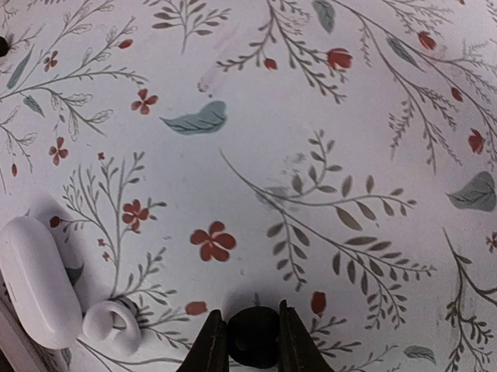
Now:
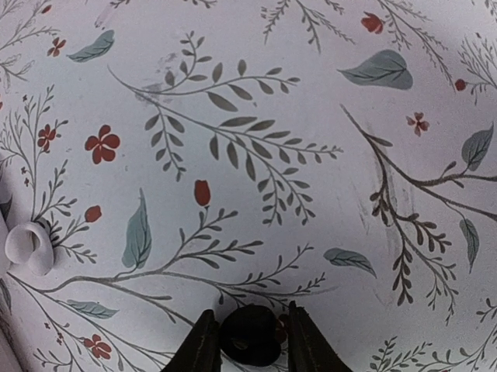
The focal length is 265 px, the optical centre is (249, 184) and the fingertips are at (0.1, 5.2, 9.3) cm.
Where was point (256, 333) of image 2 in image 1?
out of view
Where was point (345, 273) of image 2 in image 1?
[414, 363]
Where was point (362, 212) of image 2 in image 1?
[438, 318]
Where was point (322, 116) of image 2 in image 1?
[428, 239]
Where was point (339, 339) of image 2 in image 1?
out of view
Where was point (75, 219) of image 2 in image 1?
[173, 309]
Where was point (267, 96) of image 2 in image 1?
[388, 217]
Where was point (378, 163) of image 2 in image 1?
[458, 278]
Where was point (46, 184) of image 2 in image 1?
[135, 267]
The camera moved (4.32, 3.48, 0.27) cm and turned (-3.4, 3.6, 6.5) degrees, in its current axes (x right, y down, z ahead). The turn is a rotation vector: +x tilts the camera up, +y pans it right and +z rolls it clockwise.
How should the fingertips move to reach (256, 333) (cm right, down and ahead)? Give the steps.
In image 1: out of view, so can't triangulate
Depth: about 9.0 cm
Right of the camera: about 0.2 cm
Down from the camera: about 5.7 cm
From the fingertips = (right, down, depth) - fingertips = (0.2, 5.7, 9.0) - (0.1, 5.2, 9.3) = (0.1, 0.5, -0.3) cm
Would the fingertips close on that exact spot? yes
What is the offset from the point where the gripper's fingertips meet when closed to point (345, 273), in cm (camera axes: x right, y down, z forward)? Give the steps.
In image 1: (414, 363)
Lens distortion: too large to triangulate
Depth: about 9.4 cm
Right of the camera: about 3.7 cm
Down from the camera: about 3.5 cm
From the fingertips = (right, down, depth) - fingertips = (3.7, 3.5, 9.4) - (0.1, 5.2, 9.3) = (3.6, -1.7, 0.1) cm
Would the fingertips close on that exact spot? maybe
